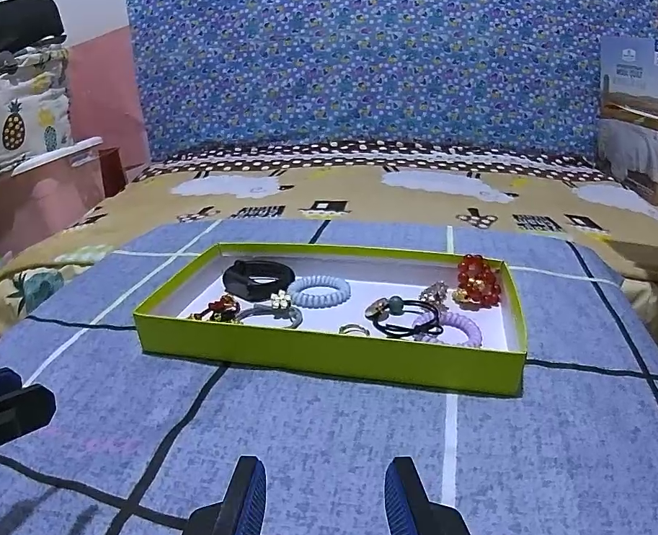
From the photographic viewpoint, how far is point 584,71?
1.296 meters

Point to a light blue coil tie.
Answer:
(318, 292)

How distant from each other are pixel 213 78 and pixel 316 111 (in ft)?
1.302

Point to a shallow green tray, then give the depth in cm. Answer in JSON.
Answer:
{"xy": [325, 358], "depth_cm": 27.9}

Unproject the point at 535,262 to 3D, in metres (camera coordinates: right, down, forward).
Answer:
(0.225, -0.014, 0.452)

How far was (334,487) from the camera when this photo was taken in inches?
7.90

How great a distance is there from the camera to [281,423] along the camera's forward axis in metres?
0.244

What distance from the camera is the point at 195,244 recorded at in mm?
545

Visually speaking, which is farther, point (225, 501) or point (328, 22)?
point (328, 22)

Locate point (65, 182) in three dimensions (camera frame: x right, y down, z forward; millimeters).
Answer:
(-732, -277, 1088)

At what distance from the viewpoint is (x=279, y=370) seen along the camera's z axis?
11.37 inches

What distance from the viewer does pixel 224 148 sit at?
159.7cm

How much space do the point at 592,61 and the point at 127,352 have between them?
1676 mm

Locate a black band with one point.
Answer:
(252, 278)

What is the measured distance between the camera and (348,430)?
23.8cm

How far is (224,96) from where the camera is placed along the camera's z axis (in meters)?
1.523

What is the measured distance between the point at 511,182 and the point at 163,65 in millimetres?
1279

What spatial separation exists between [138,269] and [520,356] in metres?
0.413

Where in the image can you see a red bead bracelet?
(477, 282)

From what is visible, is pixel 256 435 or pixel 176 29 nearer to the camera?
pixel 256 435

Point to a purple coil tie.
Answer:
(461, 324)

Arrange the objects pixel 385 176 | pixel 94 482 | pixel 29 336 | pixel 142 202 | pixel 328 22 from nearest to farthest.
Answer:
pixel 94 482, pixel 29 336, pixel 142 202, pixel 385 176, pixel 328 22
